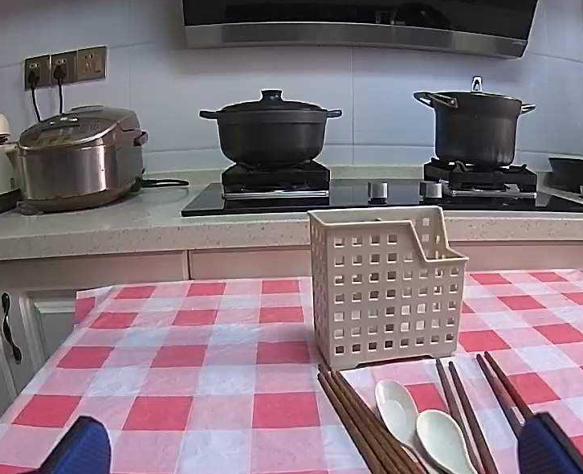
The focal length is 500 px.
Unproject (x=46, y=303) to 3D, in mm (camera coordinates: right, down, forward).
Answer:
(-434, 108, 794)

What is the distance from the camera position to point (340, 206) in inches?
34.51

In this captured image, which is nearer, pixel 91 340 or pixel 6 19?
pixel 91 340

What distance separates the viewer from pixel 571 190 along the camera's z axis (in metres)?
1.185

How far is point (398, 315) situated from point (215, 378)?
0.191 m

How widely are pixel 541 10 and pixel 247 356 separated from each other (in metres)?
1.382

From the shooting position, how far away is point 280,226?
76.2 cm

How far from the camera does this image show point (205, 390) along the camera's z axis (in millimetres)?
444

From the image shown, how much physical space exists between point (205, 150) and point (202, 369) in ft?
3.045

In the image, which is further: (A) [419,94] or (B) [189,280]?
(A) [419,94]

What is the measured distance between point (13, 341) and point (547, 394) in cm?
85.9

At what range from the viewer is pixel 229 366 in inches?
19.49

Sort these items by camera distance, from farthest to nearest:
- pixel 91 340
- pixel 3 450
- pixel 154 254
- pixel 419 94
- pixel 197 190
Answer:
pixel 197 190 → pixel 419 94 → pixel 154 254 → pixel 91 340 → pixel 3 450

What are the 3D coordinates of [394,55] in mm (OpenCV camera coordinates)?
(279, -508, 1291)

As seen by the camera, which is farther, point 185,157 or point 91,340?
point 185,157

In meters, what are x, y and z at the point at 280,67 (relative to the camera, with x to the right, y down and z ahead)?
(-0.032, -0.460, 1.288)

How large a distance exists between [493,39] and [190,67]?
81.7cm

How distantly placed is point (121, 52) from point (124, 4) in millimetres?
142

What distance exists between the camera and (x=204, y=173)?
1.321 metres

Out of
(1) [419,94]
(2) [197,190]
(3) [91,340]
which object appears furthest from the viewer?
(2) [197,190]

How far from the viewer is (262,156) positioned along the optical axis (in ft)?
3.222

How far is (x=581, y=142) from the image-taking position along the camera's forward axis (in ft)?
4.475

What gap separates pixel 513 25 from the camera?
1.153 m
